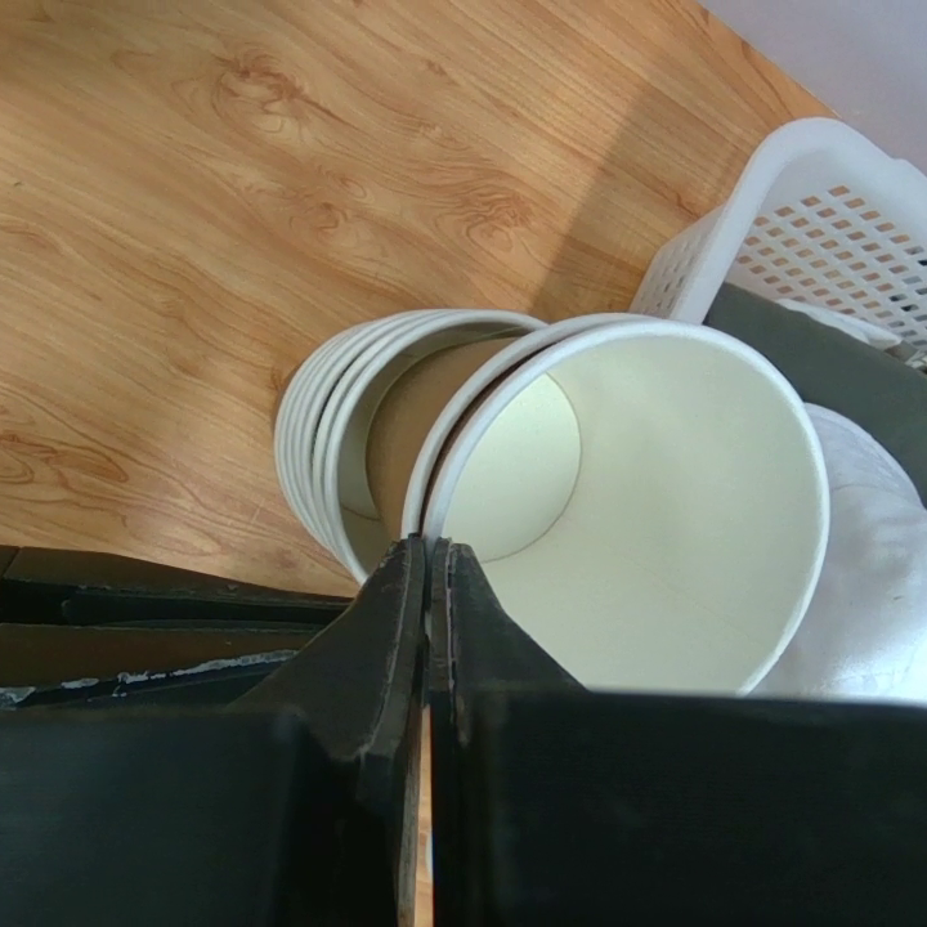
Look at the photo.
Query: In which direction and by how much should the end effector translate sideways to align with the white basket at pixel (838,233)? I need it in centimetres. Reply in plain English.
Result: Centering the tool tip on the white basket at pixel (838,233) calls for a sideways translation of 18.9 centimetres right.
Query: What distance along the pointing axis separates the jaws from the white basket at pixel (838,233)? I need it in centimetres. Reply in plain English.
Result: Only counting the approach direction, the white basket at pixel (838,233) is forward of the fingertip plane by 23.9 centimetres.
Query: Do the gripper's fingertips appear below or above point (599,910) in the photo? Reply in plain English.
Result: The gripper's fingertips appear above point (599,910) in the photo.
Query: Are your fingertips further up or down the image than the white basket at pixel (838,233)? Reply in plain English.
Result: The fingertips are further down in the image.
